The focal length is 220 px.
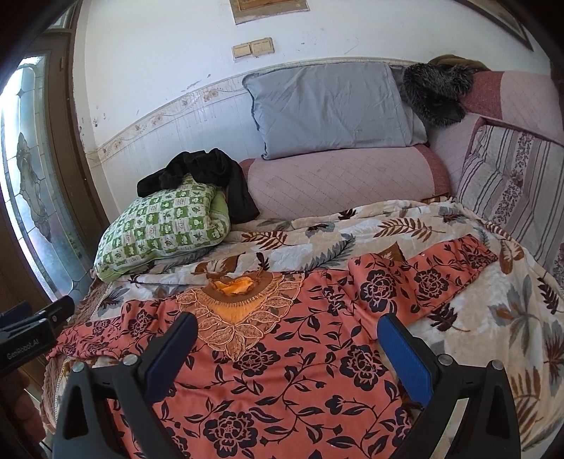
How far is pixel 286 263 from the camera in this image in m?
0.510

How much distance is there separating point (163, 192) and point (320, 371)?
2.188 feet

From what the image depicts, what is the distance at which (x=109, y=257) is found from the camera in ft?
1.662

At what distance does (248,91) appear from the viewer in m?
0.673

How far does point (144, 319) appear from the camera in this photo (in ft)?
1.262

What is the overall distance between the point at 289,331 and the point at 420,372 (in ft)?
0.964

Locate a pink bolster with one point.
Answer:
(338, 180)

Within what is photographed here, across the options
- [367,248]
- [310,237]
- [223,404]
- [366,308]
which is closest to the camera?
[223,404]

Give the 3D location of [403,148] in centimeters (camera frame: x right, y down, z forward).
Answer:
(42.4, -36.1, 63.9)

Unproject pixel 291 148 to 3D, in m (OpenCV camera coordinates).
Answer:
(0.020, -0.350, 0.702)

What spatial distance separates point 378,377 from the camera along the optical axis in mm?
234

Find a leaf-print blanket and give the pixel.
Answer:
(494,311)

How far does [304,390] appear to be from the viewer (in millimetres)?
243

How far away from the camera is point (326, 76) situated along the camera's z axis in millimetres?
594

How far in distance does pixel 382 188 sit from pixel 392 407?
59.8 cm

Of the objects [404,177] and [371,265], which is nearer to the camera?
[371,265]

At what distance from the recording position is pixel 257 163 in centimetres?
74.5

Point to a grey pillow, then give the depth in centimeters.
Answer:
(335,109), 63.5 centimeters

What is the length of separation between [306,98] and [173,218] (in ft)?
1.953

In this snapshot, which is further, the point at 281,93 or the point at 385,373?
the point at 281,93
